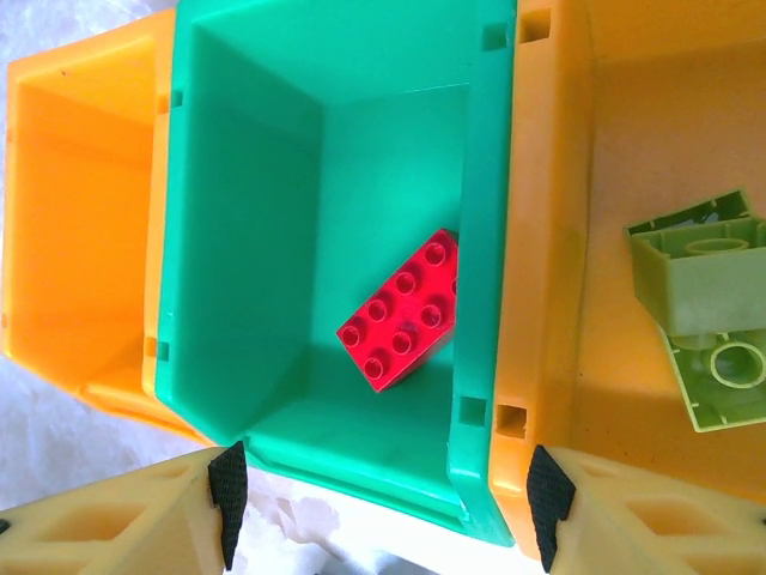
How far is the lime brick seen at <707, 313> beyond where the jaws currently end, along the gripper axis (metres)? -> around 0.025 m
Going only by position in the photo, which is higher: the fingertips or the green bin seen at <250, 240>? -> the green bin seen at <250, 240>
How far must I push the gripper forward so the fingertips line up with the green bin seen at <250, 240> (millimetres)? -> around 112 mm
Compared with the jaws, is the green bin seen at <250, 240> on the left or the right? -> left
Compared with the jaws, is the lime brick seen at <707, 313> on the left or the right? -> right
